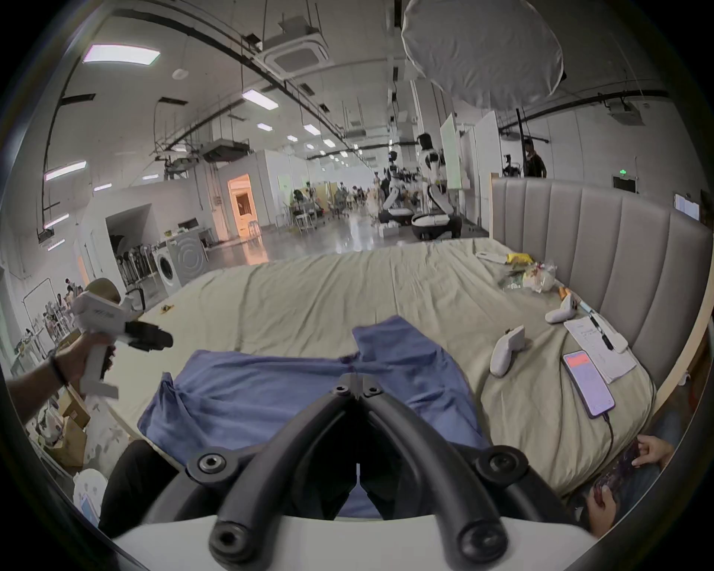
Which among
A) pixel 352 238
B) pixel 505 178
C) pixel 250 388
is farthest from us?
pixel 352 238

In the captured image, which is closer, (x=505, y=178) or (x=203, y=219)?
(x=505, y=178)

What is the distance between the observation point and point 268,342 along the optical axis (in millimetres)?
507

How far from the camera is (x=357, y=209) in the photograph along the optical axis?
6.31 metres

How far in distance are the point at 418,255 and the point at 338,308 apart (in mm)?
515

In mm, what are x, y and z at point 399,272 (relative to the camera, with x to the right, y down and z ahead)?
(161, -50, 790)

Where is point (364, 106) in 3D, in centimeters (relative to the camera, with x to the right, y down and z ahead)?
(24.0, -577.6, 521.0)

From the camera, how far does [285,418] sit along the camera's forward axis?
30.5 cm

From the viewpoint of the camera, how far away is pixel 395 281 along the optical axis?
732 mm

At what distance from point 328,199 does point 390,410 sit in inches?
271.49

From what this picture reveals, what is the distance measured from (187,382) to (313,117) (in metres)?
7.67

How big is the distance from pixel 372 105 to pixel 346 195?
3261 millimetres

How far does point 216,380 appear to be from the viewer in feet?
1.24

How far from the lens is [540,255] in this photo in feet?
2.01

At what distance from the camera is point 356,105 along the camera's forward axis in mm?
5191

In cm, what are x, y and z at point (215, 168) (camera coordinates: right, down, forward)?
(-501.9, -415.4, 564.7)

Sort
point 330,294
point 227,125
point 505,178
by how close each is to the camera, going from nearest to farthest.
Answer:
point 330,294
point 505,178
point 227,125

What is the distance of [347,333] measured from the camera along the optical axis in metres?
0.51

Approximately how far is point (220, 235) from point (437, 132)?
23.938 feet

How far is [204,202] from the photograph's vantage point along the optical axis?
18.174ft

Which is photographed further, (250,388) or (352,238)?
(352,238)

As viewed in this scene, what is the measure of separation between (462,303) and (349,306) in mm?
326

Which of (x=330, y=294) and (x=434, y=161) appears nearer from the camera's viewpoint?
(x=330, y=294)
